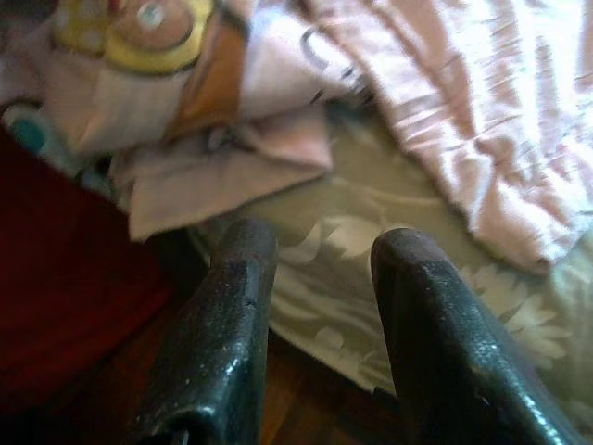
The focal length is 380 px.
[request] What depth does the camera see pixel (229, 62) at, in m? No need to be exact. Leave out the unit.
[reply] 0.23
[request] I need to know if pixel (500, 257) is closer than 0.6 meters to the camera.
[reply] Yes
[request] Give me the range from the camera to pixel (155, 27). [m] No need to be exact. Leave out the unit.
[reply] 0.22
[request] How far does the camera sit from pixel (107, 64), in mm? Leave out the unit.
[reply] 220
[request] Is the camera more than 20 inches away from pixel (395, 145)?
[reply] No
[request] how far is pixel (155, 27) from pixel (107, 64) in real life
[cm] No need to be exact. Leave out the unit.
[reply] 4
